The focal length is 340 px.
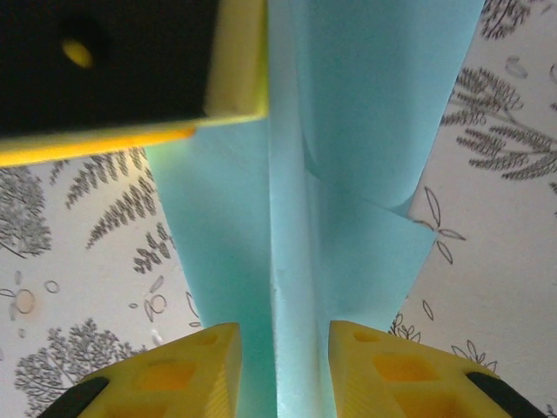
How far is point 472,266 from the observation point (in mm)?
95

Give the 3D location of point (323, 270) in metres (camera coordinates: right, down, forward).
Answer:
(0.013, 0.019, 0.105)

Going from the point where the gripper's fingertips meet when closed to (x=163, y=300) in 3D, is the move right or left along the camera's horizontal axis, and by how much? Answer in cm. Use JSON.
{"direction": "left", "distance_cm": 4.1}

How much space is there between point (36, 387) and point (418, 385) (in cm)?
13.6

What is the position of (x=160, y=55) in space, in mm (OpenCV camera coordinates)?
(-15, -19, 41)

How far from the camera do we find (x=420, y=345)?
7.4cm

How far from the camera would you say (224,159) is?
0.369 feet

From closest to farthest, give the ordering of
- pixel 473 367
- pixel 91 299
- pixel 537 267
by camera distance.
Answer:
pixel 473 367 → pixel 537 267 → pixel 91 299

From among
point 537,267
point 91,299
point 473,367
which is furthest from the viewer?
point 91,299

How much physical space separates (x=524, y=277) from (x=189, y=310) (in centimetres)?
10.0

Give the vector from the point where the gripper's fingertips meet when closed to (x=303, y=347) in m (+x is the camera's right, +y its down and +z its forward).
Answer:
(0.005, 0.005, 0.007)

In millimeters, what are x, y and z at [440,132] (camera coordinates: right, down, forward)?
(47, -22, 100)

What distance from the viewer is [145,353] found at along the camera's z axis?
7.2 centimetres

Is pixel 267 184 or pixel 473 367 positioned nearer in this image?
pixel 473 367

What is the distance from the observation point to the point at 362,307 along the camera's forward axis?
101 millimetres

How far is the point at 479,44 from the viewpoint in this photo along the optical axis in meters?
0.099

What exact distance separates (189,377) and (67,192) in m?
0.094

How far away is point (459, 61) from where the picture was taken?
3.93 inches

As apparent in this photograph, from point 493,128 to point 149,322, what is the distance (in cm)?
12.4

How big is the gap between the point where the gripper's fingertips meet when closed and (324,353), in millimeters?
19

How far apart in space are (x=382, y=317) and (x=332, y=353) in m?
0.022

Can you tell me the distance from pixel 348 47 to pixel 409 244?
0.207ft

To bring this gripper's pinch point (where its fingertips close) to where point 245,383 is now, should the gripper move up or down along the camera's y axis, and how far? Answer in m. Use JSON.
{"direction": "down", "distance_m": 0.021}

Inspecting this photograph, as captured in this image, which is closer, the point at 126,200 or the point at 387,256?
the point at 387,256

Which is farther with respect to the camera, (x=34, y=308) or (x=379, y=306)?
(x=34, y=308)

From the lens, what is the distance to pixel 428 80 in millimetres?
101

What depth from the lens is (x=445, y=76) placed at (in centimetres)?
10.0
